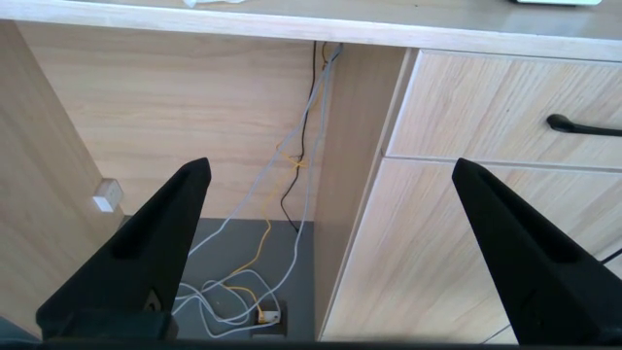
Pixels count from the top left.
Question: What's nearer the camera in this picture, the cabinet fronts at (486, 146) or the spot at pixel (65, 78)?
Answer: The cabinet fronts at (486, 146)

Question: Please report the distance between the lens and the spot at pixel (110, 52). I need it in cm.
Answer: 77.2 centimeters

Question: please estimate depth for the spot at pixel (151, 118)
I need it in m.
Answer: 0.917 meters

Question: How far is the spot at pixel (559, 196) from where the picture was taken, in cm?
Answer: 45.1 centimeters

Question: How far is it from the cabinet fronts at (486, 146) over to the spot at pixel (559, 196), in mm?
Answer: 174 millimeters

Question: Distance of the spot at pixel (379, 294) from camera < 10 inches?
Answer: No

